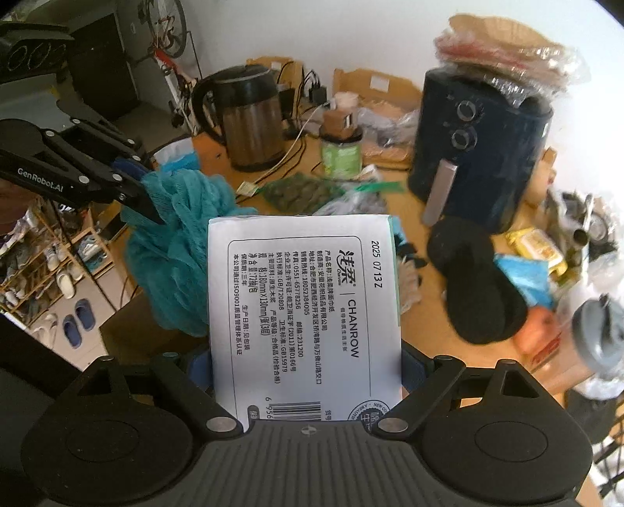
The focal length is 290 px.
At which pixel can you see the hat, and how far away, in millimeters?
[472,281], 347 millimeters

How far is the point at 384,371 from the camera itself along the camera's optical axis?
11.3 cm

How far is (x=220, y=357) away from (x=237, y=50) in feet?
5.772

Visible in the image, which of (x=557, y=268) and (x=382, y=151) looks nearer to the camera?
(x=557, y=268)

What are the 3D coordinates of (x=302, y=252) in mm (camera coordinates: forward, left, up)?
(119, 3, 8)

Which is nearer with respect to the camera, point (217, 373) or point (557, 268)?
point (217, 373)

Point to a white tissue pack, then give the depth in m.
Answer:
(304,304), 0.115 m

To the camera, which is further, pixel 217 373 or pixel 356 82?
pixel 356 82

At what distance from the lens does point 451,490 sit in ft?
0.117

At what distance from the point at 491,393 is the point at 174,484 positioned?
0.076m

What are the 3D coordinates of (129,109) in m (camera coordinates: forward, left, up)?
(3.472, 2.832, 2.560)

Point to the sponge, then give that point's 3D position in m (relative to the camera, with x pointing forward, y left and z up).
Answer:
(176, 250), at (0.169, 0.082, 0.013)

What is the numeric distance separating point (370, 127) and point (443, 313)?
546 mm

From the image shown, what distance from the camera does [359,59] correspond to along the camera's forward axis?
84.6cm

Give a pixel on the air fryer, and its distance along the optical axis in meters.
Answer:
[480, 144], 0.389 meters

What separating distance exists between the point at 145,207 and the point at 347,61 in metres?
1.068

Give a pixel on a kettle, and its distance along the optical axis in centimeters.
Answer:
(250, 117), 60.2 centimeters

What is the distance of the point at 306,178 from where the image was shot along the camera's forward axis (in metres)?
0.593

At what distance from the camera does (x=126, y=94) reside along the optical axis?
3.302 m

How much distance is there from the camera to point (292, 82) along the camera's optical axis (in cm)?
108.2

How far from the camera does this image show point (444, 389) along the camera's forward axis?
6.8 centimetres

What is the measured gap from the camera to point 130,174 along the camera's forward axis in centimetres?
18.2
